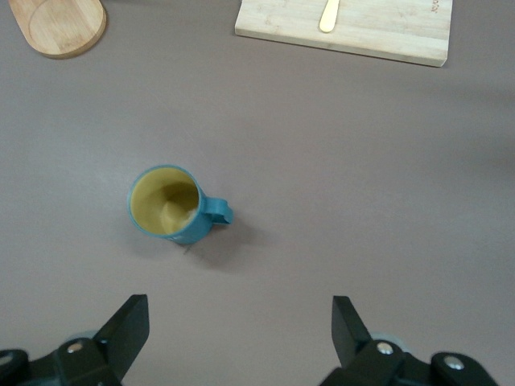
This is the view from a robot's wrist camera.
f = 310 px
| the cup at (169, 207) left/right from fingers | 116 mm to the left |
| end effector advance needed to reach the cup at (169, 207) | 271 mm |
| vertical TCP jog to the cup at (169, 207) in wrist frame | 24 mm up |
